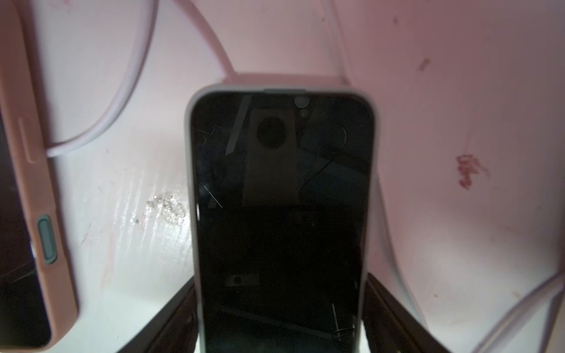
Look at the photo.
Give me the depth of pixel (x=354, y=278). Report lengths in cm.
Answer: About 8.4 centimetres from the camera.
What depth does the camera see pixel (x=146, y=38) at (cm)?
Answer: I'd say 8.0 centimetres.
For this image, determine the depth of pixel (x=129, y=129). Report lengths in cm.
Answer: Somewhere near 8.6 centimetres.
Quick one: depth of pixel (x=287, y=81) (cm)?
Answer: Roughly 8.4 centimetres from the viewpoint.
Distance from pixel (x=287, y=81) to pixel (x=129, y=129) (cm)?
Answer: Around 7.1 centimetres.
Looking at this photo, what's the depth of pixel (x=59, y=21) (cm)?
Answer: About 7.9 centimetres from the camera.
